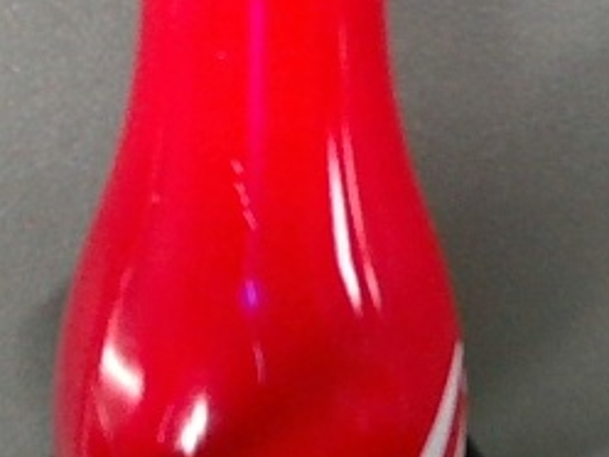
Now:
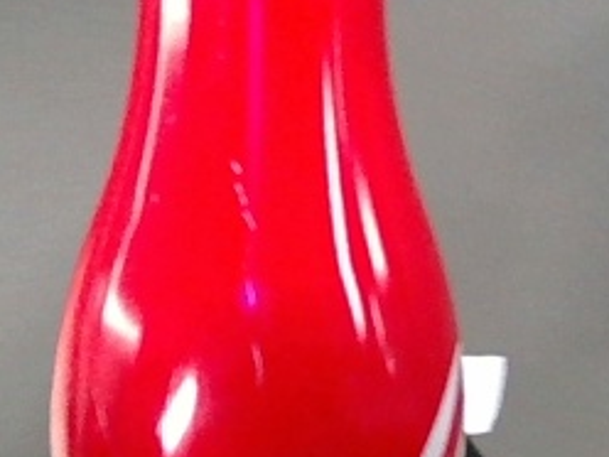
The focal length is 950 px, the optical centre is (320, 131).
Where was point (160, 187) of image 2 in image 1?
moved
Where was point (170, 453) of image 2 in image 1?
moved
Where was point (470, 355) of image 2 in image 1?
hidden
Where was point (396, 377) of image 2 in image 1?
moved
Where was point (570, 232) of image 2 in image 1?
hidden
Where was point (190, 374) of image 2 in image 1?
moved
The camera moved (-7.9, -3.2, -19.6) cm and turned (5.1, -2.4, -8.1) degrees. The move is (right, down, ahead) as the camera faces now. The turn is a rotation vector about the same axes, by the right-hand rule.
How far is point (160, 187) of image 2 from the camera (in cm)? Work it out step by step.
Same point in image 1: it moved, so can't triangulate
Depth by eye ≈ 9.4 cm
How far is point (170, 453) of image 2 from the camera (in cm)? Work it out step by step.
Same point in image 1: it moved, so can't triangulate
Depth by eye ≈ 9.3 cm
